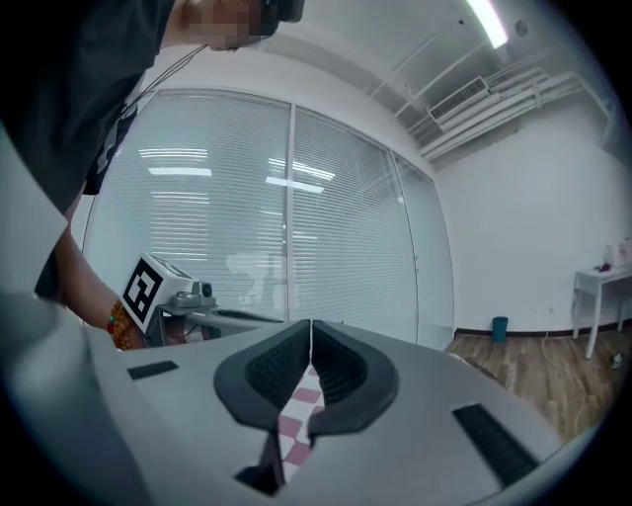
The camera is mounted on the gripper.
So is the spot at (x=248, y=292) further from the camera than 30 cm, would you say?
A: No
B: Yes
B: Yes

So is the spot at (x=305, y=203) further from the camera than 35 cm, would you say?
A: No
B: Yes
B: Yes

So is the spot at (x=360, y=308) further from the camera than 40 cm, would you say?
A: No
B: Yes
B: Yes

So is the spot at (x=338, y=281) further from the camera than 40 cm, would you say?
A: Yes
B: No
A: Yes

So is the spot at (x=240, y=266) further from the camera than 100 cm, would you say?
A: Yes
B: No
B: No

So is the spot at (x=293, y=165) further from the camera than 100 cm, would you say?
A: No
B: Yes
A: No

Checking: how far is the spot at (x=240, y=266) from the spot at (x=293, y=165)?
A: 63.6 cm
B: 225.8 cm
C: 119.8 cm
A: 63.6 cm

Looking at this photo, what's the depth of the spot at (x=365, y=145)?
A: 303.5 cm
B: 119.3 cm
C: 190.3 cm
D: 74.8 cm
B: 119.3 cm

